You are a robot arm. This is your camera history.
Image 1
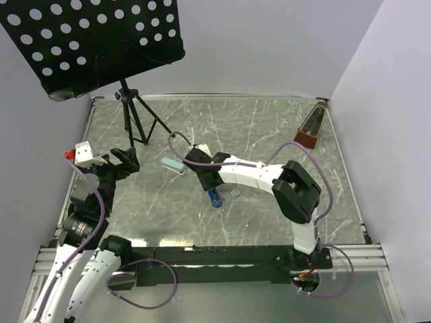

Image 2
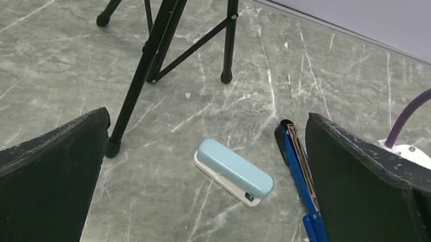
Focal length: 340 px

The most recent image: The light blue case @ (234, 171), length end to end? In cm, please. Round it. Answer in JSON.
{"answer_cm": 10}
